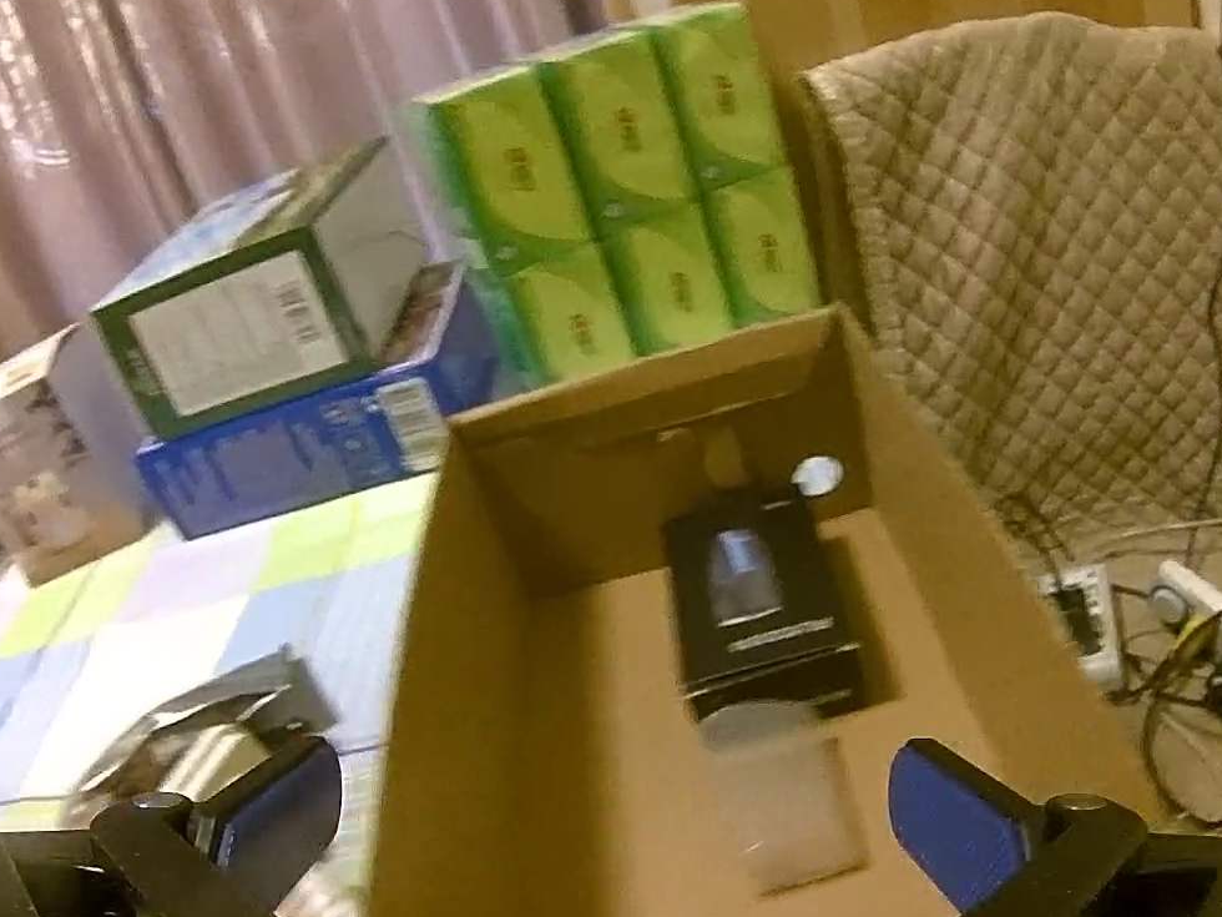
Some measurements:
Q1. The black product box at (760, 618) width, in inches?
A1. 3.1 in

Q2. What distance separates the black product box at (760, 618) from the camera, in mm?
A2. 420 mm

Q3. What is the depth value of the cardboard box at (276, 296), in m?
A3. 0.624 m

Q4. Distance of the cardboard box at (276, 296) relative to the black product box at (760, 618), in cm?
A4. 42.3 cm

